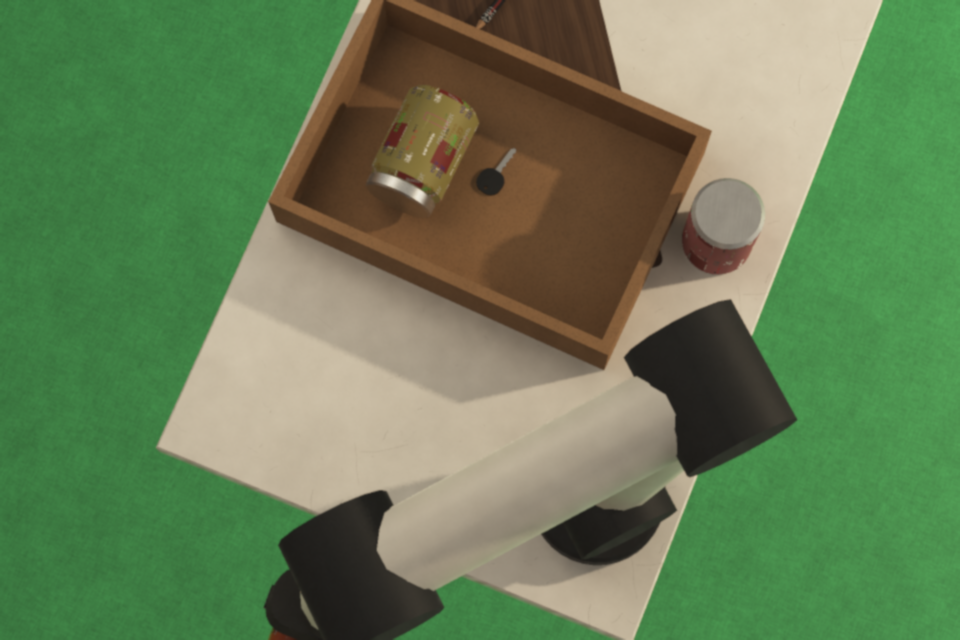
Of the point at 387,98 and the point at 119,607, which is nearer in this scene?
the point at 387,98

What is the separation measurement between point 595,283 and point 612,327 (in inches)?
3.82

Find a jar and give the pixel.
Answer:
[422, 150]

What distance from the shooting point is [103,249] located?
9.631ft

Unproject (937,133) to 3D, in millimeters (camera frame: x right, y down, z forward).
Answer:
(694, -283, 2966)

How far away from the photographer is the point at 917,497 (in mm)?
2840

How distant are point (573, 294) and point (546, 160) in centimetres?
14.9

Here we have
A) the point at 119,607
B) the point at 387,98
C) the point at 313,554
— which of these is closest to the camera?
the point at 313,554

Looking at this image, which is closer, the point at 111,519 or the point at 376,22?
the point at 376,22

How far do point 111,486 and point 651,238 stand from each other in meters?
1.172

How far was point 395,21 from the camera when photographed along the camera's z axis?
2090 mm

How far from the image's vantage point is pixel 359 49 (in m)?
2.035

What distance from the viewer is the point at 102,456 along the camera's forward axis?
286.4 cm

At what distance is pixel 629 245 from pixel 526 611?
0.907m

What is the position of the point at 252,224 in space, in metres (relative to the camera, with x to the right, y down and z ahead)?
(-0.342, -0.144, 2.942)

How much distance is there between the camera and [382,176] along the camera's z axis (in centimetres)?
199.8

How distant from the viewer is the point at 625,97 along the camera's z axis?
201.6 cm

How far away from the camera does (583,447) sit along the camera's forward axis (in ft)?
5.261
